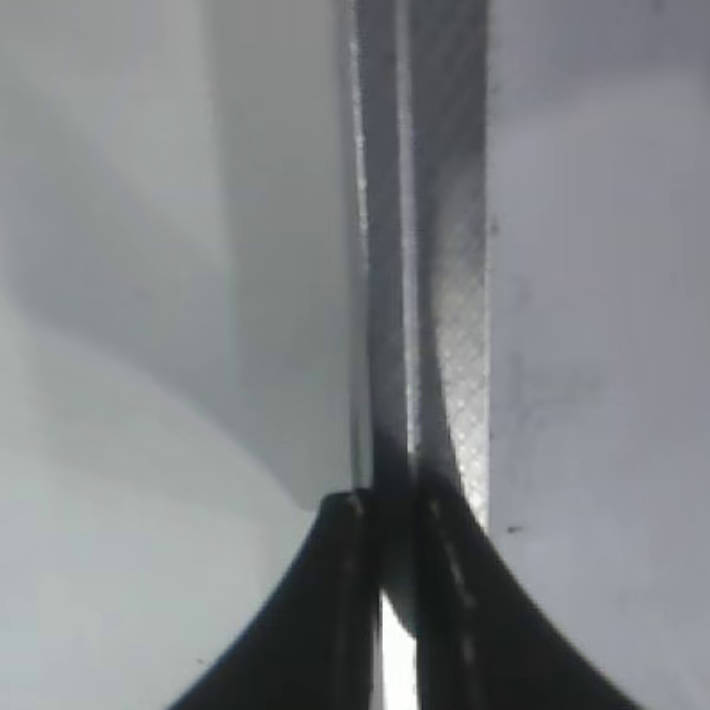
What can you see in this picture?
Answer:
A blurry close-up shows two dark gripper fingers at the bottom, reaching towards a long, shiny grey strip that runs up and down between pale surfaces with soft shadows on the left.
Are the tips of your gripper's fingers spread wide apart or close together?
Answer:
They are close together, with only a narrow gap between them.
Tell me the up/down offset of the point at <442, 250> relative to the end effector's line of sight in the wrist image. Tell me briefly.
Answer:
Just 1.7 in up.
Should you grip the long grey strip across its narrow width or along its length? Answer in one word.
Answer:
Width
